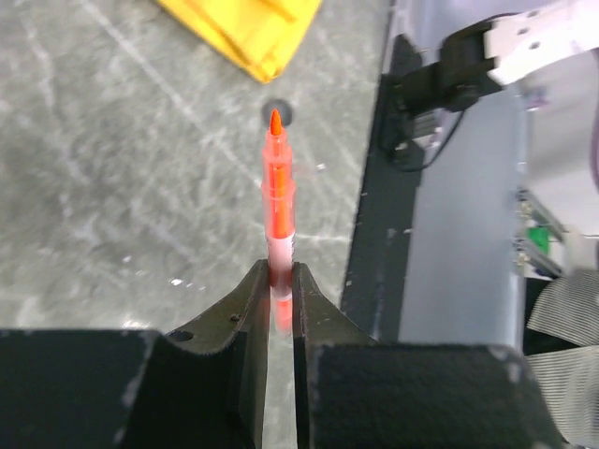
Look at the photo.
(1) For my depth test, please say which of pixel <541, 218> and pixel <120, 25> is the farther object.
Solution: pixel <541, 218>
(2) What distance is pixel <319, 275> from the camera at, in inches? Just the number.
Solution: 17.1
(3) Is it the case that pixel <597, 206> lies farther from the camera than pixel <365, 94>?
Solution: yes
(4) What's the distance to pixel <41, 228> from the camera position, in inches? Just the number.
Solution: 10.4
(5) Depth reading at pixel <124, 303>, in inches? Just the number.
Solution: 11.7
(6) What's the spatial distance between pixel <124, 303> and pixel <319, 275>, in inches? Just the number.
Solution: 8.5
